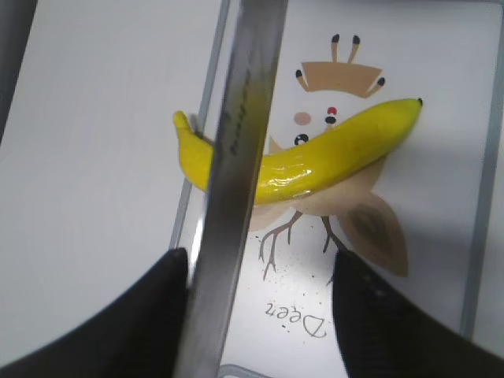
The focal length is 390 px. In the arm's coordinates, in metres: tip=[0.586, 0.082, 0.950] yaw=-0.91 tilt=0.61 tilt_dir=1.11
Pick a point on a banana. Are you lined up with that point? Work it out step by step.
Banana: pixel (331, 150)
Going straight down, the gripper lands at: (325, 262)
Gap right in the image ~ 0.010 m
Gap up in the image ~ 0.073 m
Image right, in the arm's axes = (cos(yaw), sin(yaw)) = (cos(-0.91), sin(-0.91)) = (0.614, -0.790)
Image up, in the arm's axes = (-sin(yaw), cos(yaw)) = (0.790, 0.614)
Move = gap right * image right + gap up * image up = 0.010 * (0.614, -0.790) + 0.073 * (0.790, 0.614) = (0.064, 0.037) m
New position = tip + move = (0.586, 0.082) + (0.064, 0.037) = (0.650, 0.119) m
Distance to move = sqrt(0.064**2 + 0.037**2) = 0.074 m
Lined up (within 0.02 m)? 0.074 >= 0.02, so no
